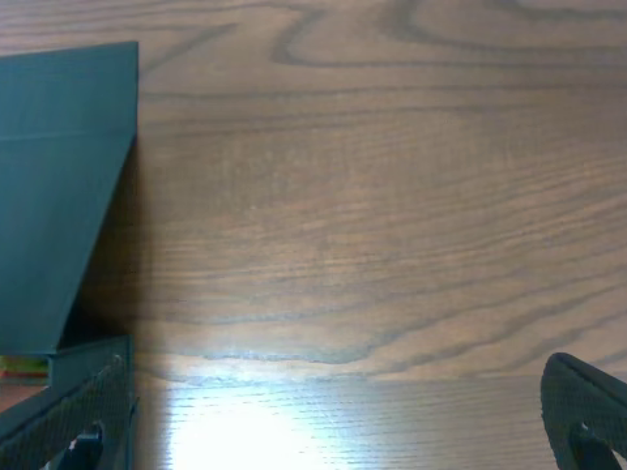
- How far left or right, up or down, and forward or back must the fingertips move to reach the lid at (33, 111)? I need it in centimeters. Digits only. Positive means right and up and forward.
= -25.8, +1.6, +30.0
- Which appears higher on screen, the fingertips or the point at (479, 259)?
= the point at (479, 259)
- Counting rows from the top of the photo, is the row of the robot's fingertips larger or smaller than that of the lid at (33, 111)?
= larger
